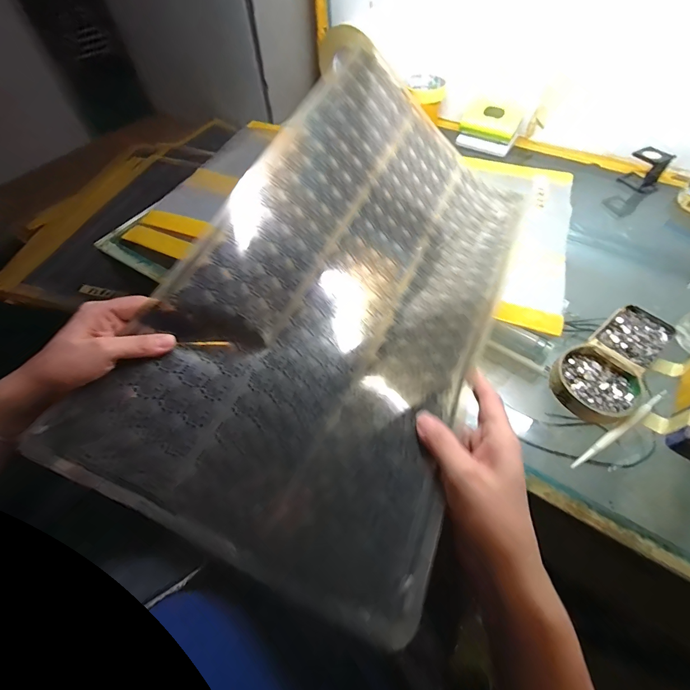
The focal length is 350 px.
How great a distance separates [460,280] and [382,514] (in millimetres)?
314

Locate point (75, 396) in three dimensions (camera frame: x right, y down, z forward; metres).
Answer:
(-0.230, 0.044, 0.295)

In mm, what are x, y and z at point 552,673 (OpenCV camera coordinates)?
(122, 194, 204)

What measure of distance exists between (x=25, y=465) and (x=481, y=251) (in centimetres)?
57.0

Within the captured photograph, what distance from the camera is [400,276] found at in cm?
45.6

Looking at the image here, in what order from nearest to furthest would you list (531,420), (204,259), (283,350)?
(204,259)
(283,350)
(531,420)

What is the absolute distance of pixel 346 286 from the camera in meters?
0.434

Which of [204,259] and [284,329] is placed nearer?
[204,259]

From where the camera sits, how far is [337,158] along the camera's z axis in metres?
0.444

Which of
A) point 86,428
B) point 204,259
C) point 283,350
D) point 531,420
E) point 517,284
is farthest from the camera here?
point 531,420

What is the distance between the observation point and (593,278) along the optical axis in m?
0.707

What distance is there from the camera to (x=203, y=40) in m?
1.465

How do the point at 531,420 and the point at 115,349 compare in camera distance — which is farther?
the point at 531,420

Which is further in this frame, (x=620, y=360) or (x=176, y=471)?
(x=620, y=360)

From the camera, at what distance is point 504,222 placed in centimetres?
53.1

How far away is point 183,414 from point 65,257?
2.613 ft

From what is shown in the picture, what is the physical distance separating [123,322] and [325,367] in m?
0.199

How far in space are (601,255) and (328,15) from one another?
2.505ft

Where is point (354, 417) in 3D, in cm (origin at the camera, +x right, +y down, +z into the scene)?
(0.9, 6.6, 31.3)

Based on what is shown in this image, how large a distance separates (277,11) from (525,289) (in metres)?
0.953

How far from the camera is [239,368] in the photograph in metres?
0.366

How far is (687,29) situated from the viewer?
567 millimetres

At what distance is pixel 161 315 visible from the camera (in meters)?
0.332
